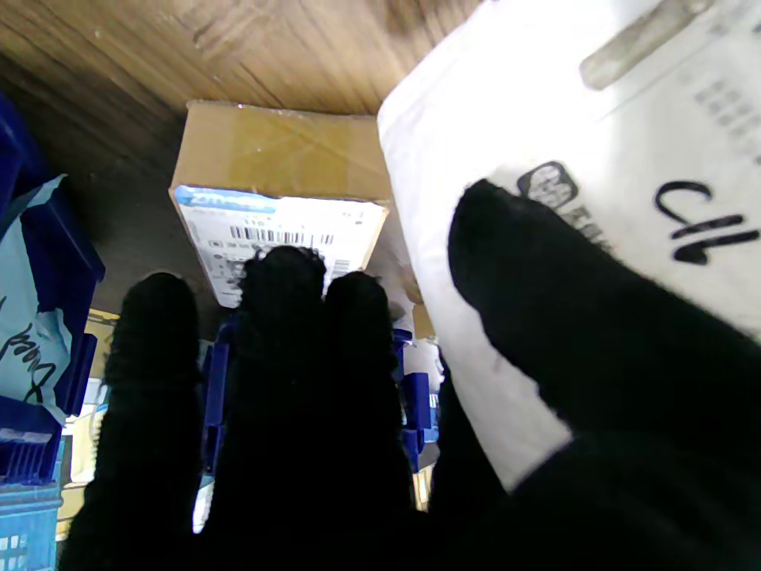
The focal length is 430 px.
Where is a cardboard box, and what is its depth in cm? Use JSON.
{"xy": [281, 177], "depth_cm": 15.5}
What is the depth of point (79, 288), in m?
0.27
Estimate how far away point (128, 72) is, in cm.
15.6
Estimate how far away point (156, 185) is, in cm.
22.1
